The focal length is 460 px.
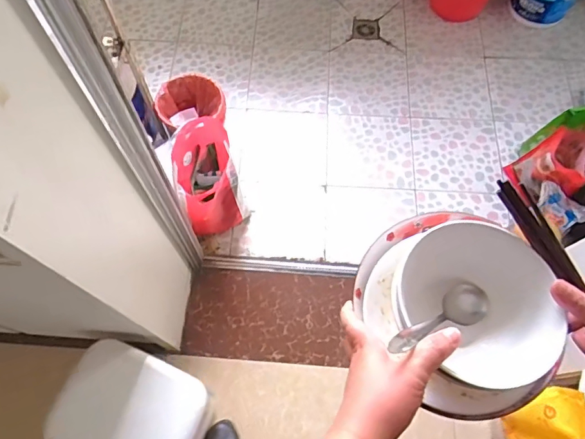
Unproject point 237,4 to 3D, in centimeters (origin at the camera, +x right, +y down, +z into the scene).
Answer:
(-23.6, -91.4, 194.7)

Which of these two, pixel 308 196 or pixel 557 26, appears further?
pixel 557 26

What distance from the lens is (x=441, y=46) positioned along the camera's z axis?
1885 mm

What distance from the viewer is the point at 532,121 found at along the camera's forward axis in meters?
1.686

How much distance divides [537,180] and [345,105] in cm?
70.3

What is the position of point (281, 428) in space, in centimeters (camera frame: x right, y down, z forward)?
(-3.0, 56.6, 124.2)

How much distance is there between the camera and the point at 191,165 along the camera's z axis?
4.139ft

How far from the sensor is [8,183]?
1.617 ft

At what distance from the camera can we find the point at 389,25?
74.80 inches

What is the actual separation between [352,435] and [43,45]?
0.534 meters

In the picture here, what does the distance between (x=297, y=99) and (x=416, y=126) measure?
458 millimetres

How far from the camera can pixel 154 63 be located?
6.004 ft

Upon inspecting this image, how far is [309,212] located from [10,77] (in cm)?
116.3

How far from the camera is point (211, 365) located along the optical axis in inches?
50.14

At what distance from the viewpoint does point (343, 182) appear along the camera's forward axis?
1616mm

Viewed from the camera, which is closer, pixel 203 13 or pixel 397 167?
pixel 397 167

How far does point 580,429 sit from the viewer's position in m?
0.980

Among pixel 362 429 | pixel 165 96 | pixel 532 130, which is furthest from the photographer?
pixel 532 130

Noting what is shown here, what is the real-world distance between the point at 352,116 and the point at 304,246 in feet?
1.866

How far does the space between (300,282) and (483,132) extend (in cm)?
91.3

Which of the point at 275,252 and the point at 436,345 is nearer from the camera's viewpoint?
the point at 436,345

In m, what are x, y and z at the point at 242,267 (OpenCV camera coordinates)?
(-0.155, 0.148, 1.412)

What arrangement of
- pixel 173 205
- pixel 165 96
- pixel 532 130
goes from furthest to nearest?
1. pixel 532 130
2. pixel 165 96
3. pixel 173 205
